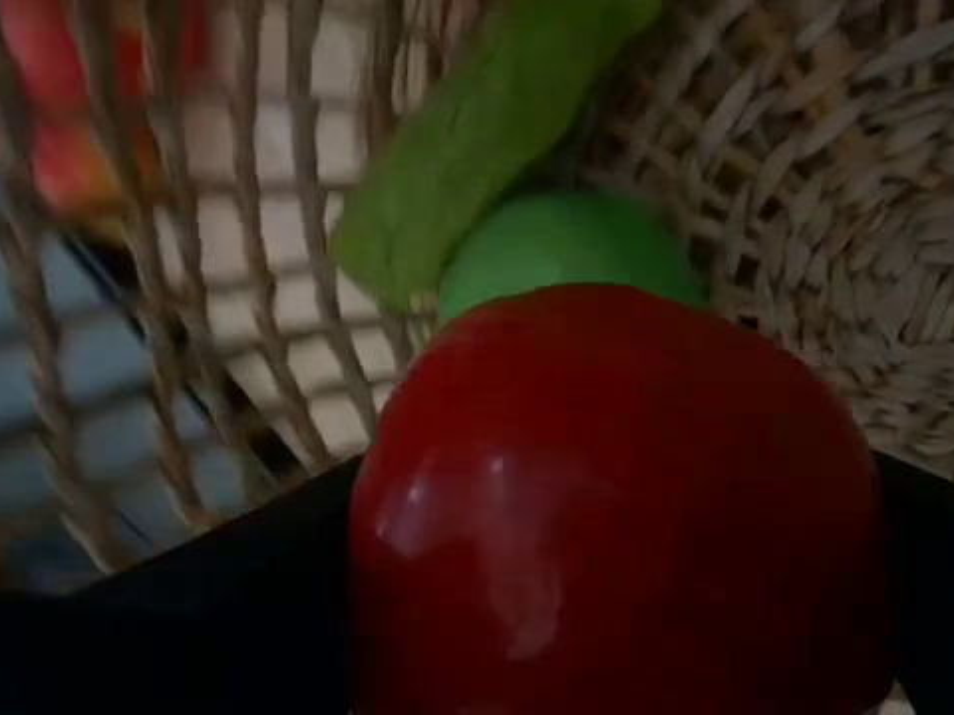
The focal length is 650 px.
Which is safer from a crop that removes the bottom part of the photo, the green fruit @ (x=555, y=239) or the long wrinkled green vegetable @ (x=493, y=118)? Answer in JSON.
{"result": "the long wrinkled green vegetable"}
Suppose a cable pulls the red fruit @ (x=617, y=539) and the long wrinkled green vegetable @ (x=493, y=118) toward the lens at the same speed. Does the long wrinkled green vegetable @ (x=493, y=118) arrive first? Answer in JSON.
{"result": "no"}
